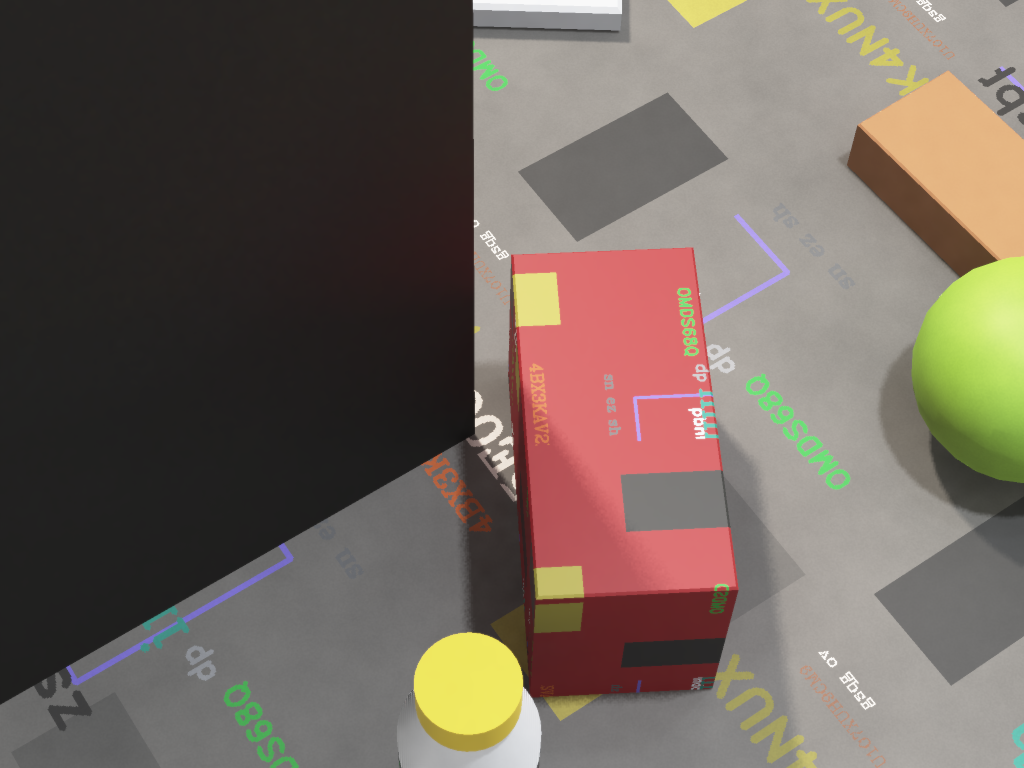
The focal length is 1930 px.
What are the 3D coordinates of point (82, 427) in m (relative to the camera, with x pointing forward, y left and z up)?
(0.554, 0.123, -0.012)

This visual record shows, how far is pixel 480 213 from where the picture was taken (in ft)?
2.491

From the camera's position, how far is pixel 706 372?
629 millimetres

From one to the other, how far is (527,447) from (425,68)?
0.143 meters

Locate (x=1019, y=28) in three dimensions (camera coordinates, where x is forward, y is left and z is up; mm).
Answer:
(814, -214, 150)

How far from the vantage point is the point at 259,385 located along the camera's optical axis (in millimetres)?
594

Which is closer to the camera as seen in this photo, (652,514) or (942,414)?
(652,514)

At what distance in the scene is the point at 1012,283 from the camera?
2.162 ft

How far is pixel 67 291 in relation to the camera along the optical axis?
503 millimetres

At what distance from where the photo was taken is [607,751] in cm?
64.4

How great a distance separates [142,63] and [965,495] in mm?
367

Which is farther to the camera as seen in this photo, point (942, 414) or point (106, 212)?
point (942, 414)

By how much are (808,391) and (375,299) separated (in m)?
0.198

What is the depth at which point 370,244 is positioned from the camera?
0.571m

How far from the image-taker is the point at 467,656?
0.535 metres

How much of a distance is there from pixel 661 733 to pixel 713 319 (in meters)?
0.168
